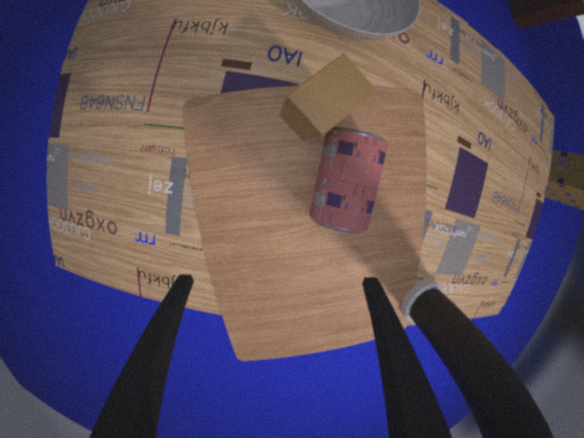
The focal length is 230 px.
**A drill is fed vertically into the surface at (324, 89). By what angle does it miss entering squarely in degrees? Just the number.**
0

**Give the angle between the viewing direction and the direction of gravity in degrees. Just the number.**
18

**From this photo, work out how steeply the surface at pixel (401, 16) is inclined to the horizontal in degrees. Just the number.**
64

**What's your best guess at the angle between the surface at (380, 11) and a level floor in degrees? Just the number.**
43

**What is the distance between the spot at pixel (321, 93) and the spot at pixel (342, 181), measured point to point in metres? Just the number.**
0.093

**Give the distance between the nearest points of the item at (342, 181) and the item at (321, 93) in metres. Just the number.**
0.006

